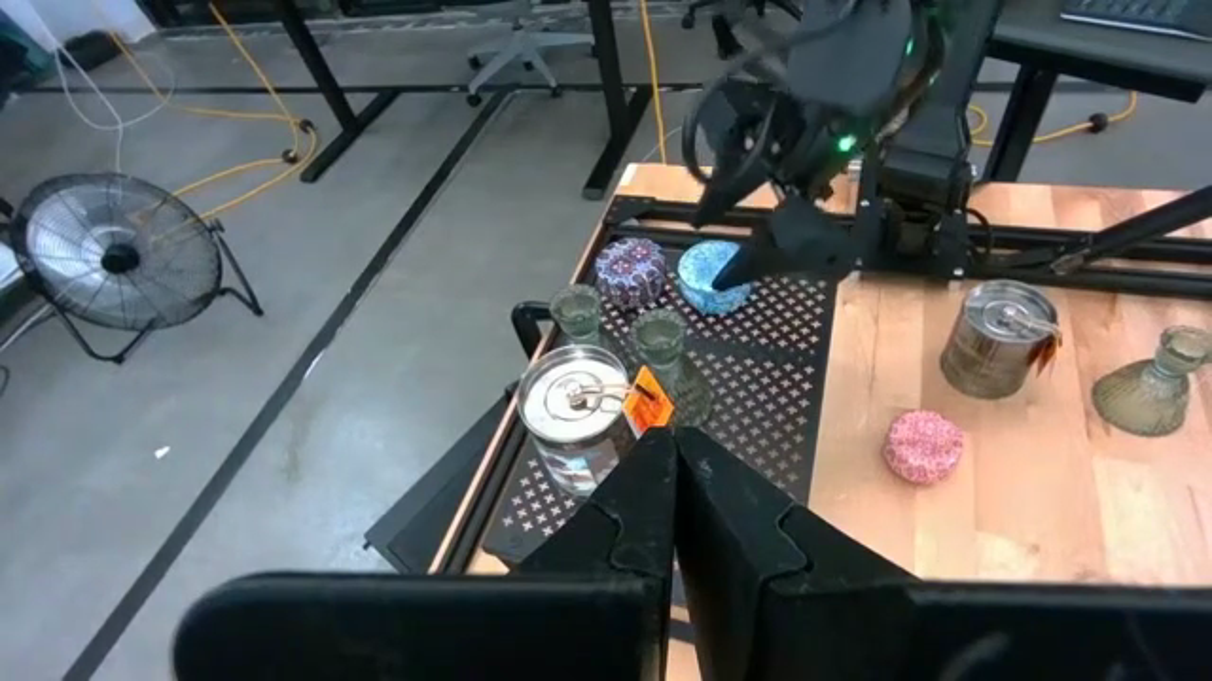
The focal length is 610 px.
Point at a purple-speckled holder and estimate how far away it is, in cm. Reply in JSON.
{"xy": [629, 265], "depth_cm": 54.3}
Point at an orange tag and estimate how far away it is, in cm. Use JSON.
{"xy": [646, 405], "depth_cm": 40.8}
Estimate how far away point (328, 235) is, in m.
2.40
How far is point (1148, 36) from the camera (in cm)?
80.6
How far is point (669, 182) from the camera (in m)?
0.90
